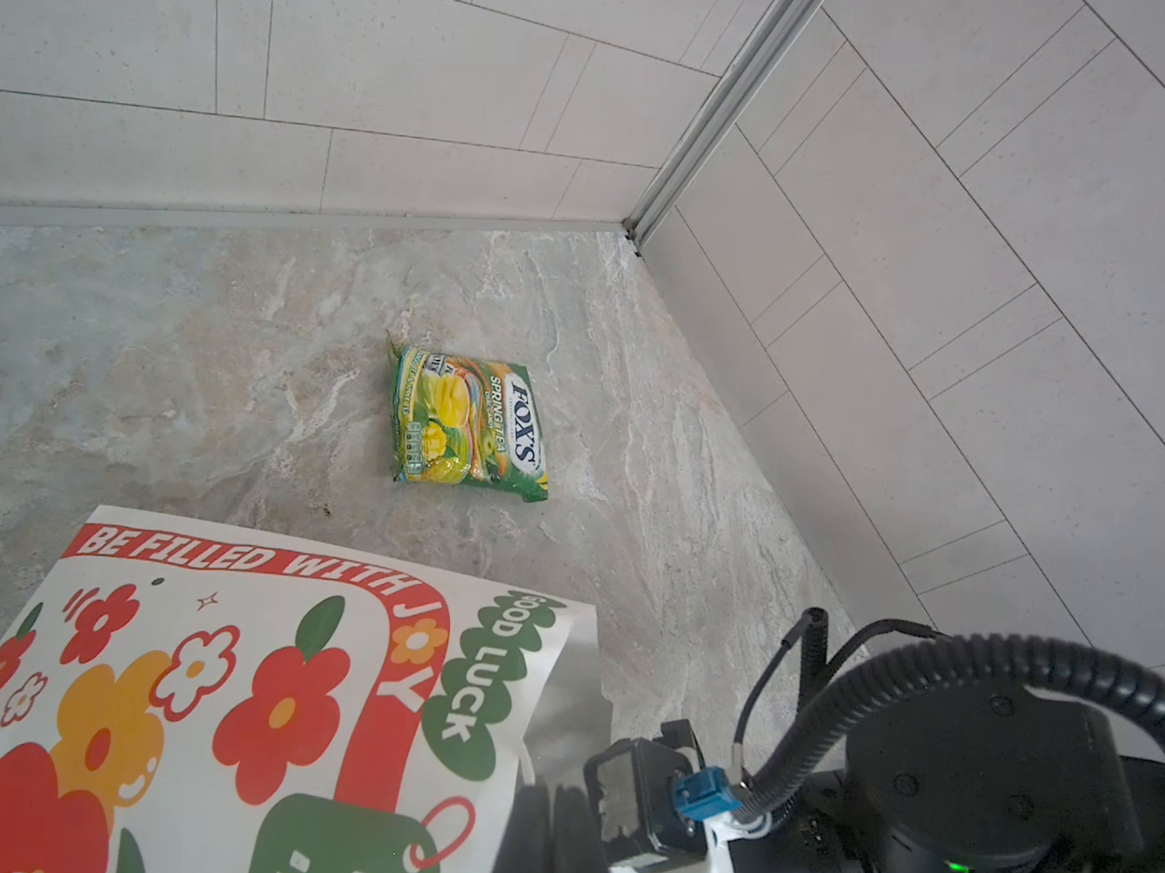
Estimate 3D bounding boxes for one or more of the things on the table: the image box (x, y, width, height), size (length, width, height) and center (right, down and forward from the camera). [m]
1. green yellow candy packet: [393, 344, 155, 157], [0.132, 0.115, 0.038], [-0.102, -0.006, 0.518] m

